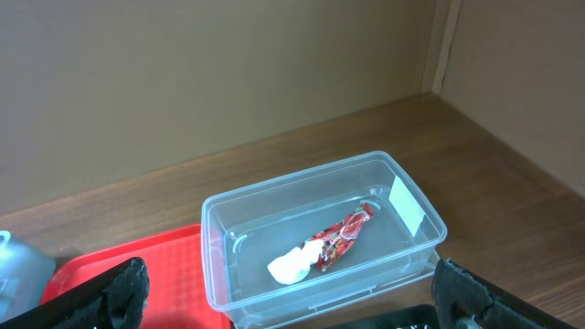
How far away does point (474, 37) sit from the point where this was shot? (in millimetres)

around 628 mm

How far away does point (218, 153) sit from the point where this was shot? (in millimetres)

around 712 mm

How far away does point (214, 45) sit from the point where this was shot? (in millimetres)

around 565 mm

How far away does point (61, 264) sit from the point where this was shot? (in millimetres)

around 535 mm

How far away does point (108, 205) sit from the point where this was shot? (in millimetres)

around 634 mm

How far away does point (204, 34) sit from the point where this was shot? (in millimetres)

around 548 mm

